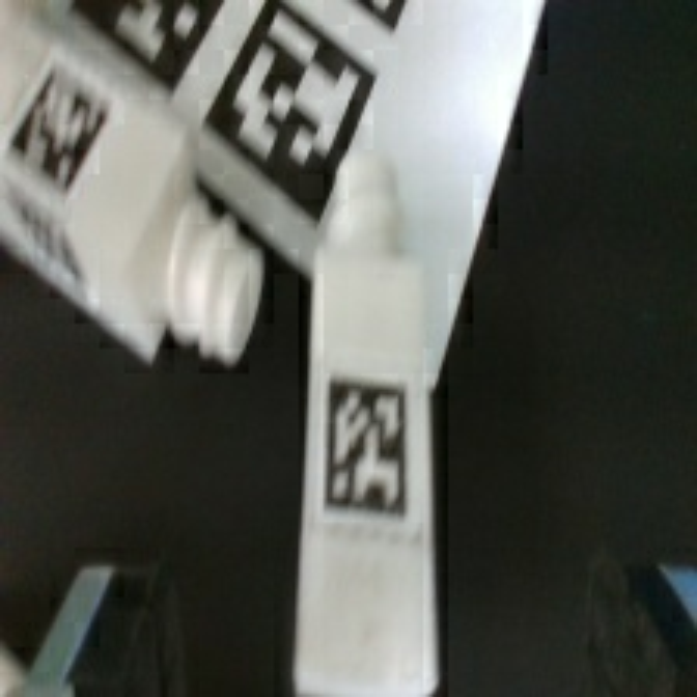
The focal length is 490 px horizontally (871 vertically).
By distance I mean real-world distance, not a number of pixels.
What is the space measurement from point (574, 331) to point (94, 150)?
154mm

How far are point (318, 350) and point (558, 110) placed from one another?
0.13 metres

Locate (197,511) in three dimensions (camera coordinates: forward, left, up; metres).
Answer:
(0.142, 0.045, -0.027)

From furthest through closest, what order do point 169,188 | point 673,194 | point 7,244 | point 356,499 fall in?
point 673,194 → point 7,244 → point 169,188 → point 356,499

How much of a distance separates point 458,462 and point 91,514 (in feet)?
0.35

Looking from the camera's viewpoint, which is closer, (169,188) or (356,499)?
(356,499)

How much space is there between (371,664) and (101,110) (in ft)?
0.37

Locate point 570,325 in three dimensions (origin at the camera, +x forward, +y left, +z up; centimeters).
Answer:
(17.1, -7.5, 0.3)

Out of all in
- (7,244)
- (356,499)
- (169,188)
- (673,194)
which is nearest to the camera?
(356,499)

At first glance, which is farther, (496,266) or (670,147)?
(670,147)

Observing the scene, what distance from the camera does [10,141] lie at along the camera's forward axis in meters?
0.14

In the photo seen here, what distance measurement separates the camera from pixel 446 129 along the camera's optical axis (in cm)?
18.9

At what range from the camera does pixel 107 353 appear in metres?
0.15

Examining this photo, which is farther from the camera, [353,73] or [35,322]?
[353,73]

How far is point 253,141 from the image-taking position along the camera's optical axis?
18.0cm

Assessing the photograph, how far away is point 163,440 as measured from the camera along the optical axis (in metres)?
0.15

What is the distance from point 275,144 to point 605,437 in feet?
0.41

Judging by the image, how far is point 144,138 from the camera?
0.457ft

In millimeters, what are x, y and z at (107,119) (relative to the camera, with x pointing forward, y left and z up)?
(140, 70, 36)

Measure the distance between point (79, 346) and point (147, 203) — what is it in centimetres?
4.1

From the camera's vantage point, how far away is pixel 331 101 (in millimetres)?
188

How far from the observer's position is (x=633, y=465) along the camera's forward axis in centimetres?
15.9

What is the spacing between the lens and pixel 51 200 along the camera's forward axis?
0.13 metres
